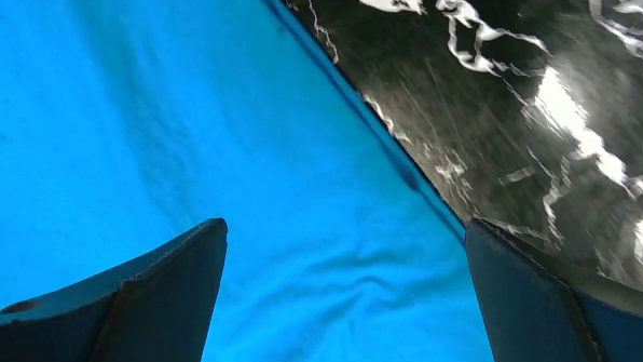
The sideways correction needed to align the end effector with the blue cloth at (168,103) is 9 cm left.
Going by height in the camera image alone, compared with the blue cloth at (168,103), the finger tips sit lower.
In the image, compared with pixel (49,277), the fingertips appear higher.
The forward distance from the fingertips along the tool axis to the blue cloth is 9 cm.
